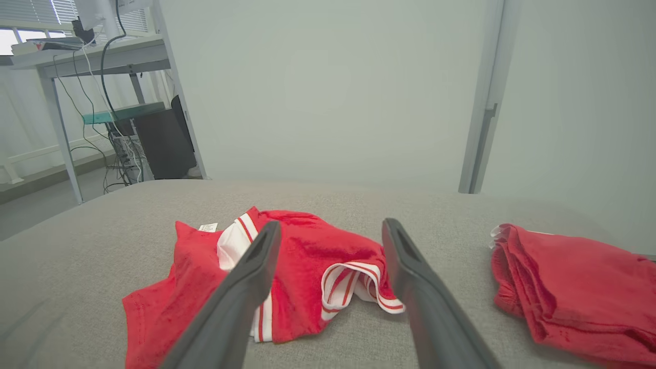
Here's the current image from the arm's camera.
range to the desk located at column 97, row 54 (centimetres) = 92
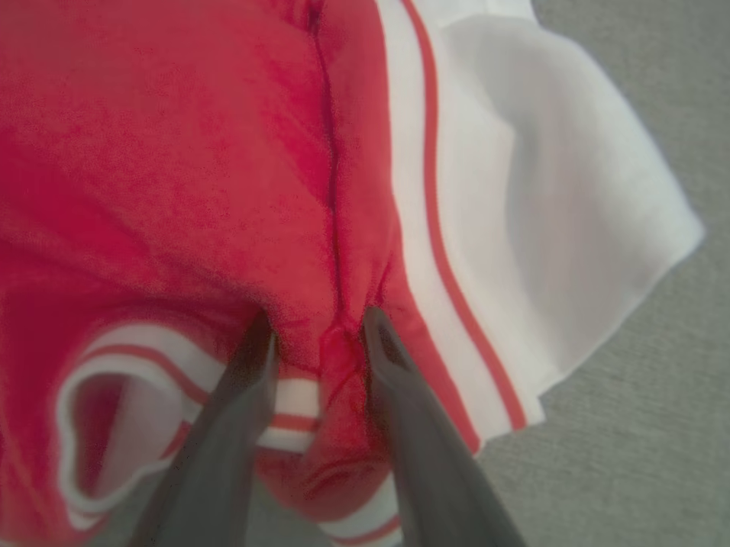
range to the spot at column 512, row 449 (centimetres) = 11
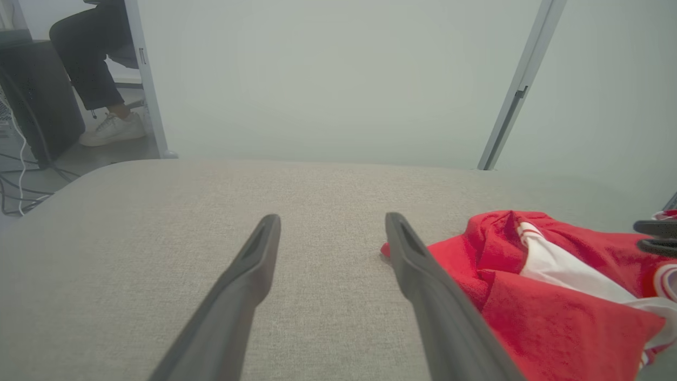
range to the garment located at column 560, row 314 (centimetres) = 19
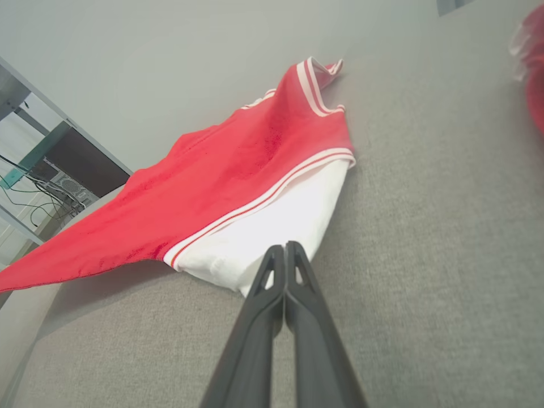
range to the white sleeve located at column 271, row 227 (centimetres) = 17
